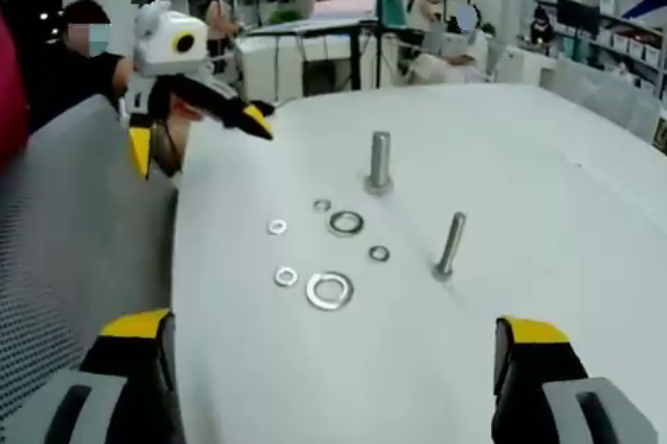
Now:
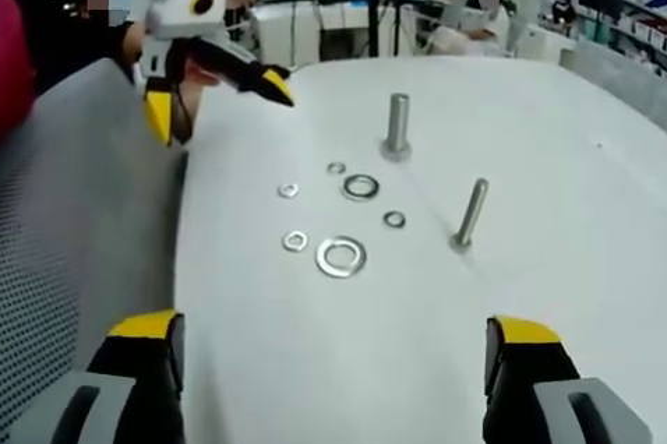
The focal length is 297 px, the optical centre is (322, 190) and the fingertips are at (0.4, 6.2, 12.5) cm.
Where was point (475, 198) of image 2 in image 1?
[453, 231]
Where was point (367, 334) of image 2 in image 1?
[357, 362]
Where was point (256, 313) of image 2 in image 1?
[250, 345]
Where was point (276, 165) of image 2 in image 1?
[264, 202]
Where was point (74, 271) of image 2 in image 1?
[73, 304]
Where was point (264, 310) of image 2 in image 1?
[258, 342]
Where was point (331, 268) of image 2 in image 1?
[321, 302]
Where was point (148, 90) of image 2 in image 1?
[131, 125]
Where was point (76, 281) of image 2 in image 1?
[75, 313]
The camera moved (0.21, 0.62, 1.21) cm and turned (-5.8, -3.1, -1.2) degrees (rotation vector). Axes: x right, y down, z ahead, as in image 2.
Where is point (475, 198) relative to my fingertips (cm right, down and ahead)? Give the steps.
In image 1: (453, 231)
Lens distortion: too large to triangulate
Estimated depth ≈ 17.8 cm
Right of the camera ≈ 10.1 cm
Down from the camera ≈ 0.6 cm
From the fingertips = (right, down, depth) - fingertips = (10.1, 0.6, 17.8) - (0.4, 6.2, 12.5) = (9.7, -5.6, 5.3) cm
Between the fingers? no
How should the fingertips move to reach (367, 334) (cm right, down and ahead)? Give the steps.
In image 1: (357, 362)
Lens distortion: too large to triangulate
Estimated depth ≈ 16.0 cm
Right of the camera ≈ 2.7 cm
Down from the camera ≈ 8.5 cm
From the fingertips = (right, down, depth) - fingertips = (2.7, 8.5, 16.0) - (0.4, 6.2, 12.5) = (2.3, 2.3, 3.5) cm
Between the fingers? no
